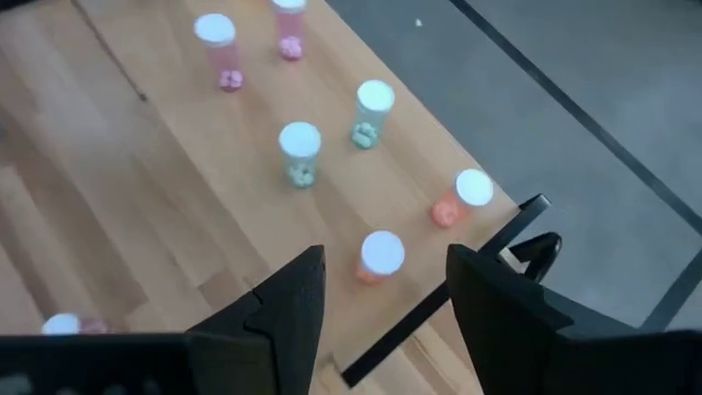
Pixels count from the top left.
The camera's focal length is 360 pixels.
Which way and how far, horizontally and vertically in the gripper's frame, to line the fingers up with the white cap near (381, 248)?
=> The in-plane displacement from the gripper axis to the white cap near (381, 248) amounts to 0.3 cm to the right and 4.9 cm down.
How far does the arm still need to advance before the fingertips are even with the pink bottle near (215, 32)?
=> Still 18.7 cm.
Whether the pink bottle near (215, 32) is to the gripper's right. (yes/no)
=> No
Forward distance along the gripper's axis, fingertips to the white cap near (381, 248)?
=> About 9.5 cm, forward only.
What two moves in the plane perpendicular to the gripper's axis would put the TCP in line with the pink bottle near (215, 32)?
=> The gripper should go 11.5 cm to the left and 7.8 cm up.
